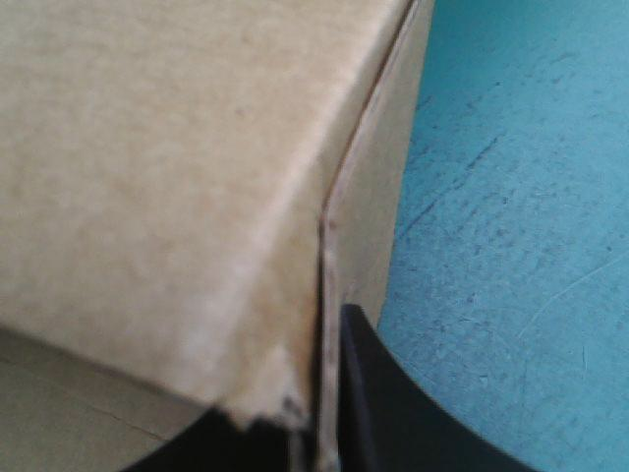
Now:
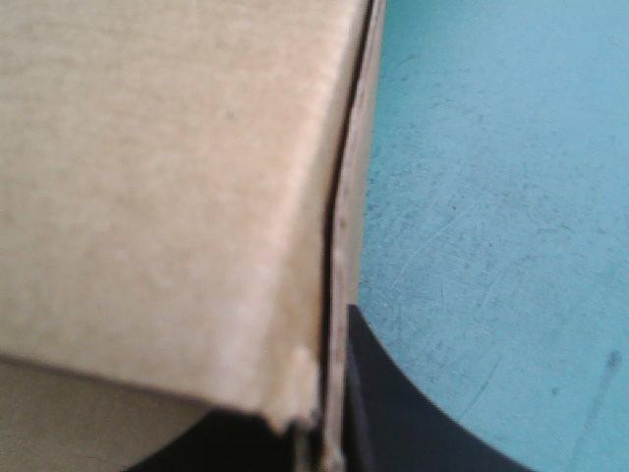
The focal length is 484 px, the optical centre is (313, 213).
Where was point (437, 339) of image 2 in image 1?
[568, 412]
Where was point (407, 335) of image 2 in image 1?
[529, 399]
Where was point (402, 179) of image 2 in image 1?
[544, 204]
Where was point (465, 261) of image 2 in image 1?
[616, 319]
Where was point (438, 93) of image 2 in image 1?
[604, 104]
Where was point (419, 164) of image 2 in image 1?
[568, 188]
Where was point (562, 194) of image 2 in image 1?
out of view
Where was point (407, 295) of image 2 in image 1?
[535, 349]
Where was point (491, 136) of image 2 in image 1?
out of view
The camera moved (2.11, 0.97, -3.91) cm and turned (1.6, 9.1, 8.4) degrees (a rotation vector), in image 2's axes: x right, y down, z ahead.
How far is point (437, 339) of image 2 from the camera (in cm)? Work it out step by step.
Match in image 1: (568, 412)
Lens distortion: small
Corrected for the turn = (568, 412) rotated by (-1.6, -9.1, -8.4) degrees = (504, 381)
Disparity in x = 504 − 437 = 67 px
Pixels from centre = 504 − 313 = 191 px
Depth = (focal length × move right − pixels from centre × move ahead) ÷ disparity = (484 × 2.11 − 191 × (-3.91)) ÷ 67 = (1021.24 − (-746.81)) ÷ 67 = 1768.05 ÷ 67 = 26.4 cm
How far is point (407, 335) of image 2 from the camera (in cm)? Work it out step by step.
Match in image 1: (529, 399)
Lens distortion: small
Corrected for the turn = (529, 399) rotated by (-1.6, -9.1, -8.4) degrees = (468, 377)
Disparity in x = 468 − 407 = 61 px
Pixels from centre = 468 − 313 = 155 px
Depth = (focal length × move right − pixels from centre × move ahead) ÷ disparity = (484 × 2.11 − 155 × (-3.91)) ÷ 61 = (1021.24 − (-606.05)) ÷ 61 = 1627.29 ÷ 61 = 26.7 cm
